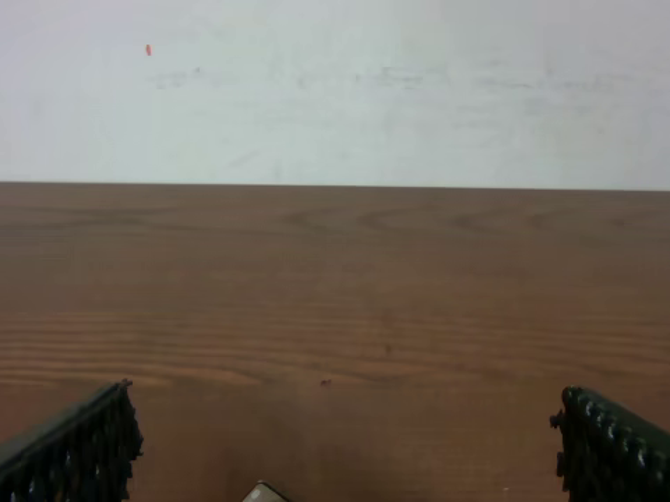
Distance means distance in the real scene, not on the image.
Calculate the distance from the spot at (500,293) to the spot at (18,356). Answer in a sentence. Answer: The segment joining the spot at (500,293) and the spot at (18,356) has a length of 39.3 cm.
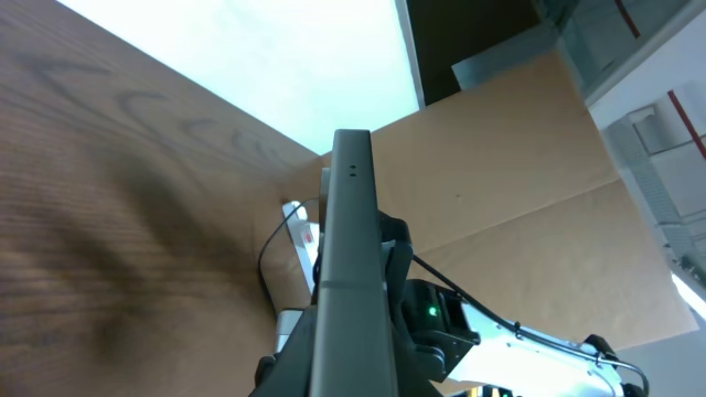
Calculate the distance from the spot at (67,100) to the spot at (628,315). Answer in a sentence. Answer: The segment joining the spot at (67,100) and the spot at (628,315) has a length of 118.1 cm.
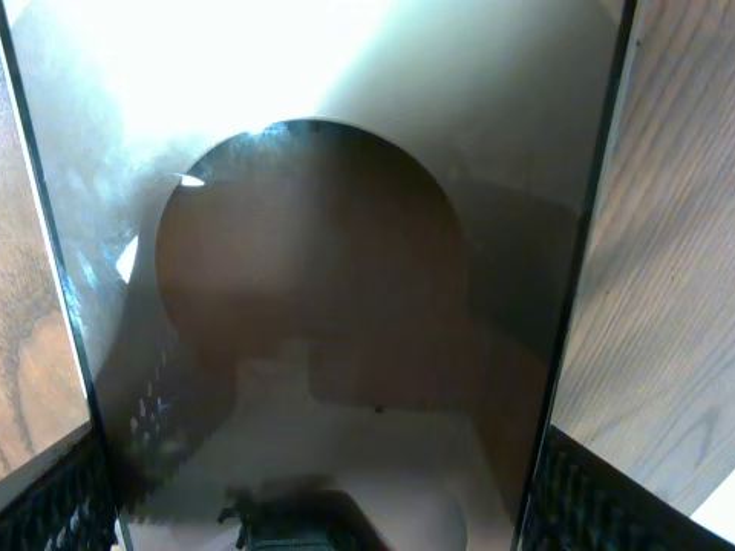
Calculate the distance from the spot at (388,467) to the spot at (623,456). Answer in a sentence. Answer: The segment joining the spot at (388,467) and the spot at (623,456) has a length of 44.5 cm.
